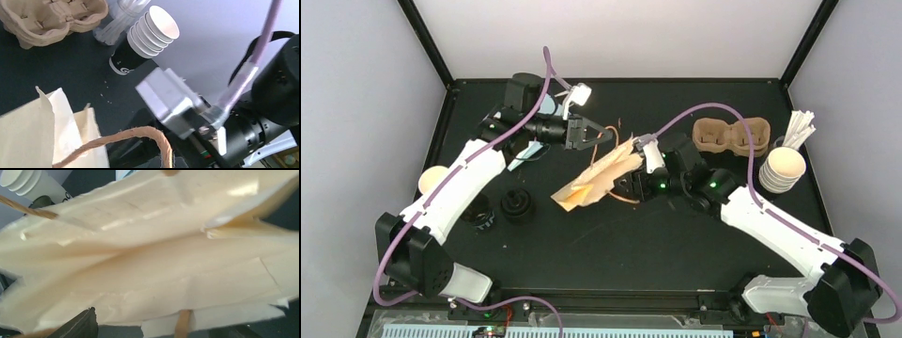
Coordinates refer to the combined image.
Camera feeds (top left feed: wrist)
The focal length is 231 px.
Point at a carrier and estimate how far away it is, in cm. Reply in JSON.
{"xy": [51, 9], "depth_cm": 44.6}
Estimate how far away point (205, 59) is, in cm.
74.9
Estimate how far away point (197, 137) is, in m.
0.196
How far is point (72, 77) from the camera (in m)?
0.480
